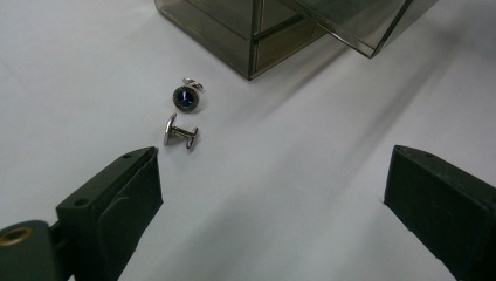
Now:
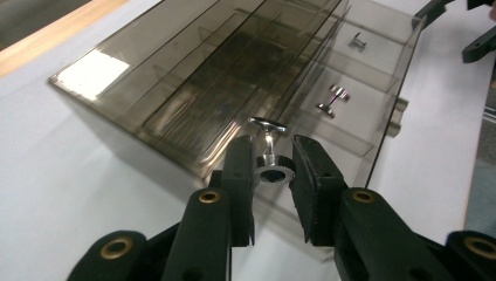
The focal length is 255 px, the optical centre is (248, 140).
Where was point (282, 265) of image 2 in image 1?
[313, 128]
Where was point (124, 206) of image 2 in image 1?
[160, 48]
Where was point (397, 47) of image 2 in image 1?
out of view
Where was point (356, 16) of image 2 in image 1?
out of view
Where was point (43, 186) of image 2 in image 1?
[90, 19]
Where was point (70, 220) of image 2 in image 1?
[107, 47]
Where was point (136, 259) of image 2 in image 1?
on the gripper
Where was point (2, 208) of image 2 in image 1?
[51, 26]
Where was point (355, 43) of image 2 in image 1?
out of view
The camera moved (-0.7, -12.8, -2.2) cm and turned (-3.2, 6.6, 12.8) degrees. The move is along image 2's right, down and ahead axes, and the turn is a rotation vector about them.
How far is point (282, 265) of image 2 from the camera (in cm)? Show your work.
Match in image 1: (313, 128)
Lens distortion: small
With the camera's turn undone = (313, 128) rotated by (3.2, -6.6, -12.8) degrees = (277, 104)
Disparity in y = 104 - 265 = -161 px
Pixels from centre = 104 - 140 = -36 px
Depth = (focal length * move down - pixels from centre * move ahead) / disparity = (255 * (-12.8) - (-36) * (-2.2)) / (-161) = (-3264 - 79.2) / (-161) = -3343.2 / (-161) = 20.8 cm
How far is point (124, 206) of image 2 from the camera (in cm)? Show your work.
Match in image 1: (160, 48)
Lens distortion: small
With the camera's turn undone = (160, 48) rotated by (3.2, -6.6, -12.8) degrees = (102, 53)
Disparity in y = 53 - 206 = -153 px
Pixels from centre = 53 - 140 = -87 px
Depth = (focal length * move down - pixels from centre * move ahead) / disparity = (255 * (-12.8) - (-87) * (-2.2)) / (-153) = (-3264 - 191.4) / (-153) = -3455.4 / (-153) = 22.6 cm
